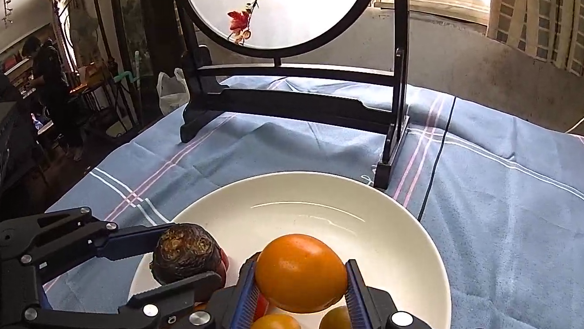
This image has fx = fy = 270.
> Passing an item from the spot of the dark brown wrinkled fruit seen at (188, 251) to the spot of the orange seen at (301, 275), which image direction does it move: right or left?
right
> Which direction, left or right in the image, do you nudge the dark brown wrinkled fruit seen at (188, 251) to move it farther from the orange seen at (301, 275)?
left
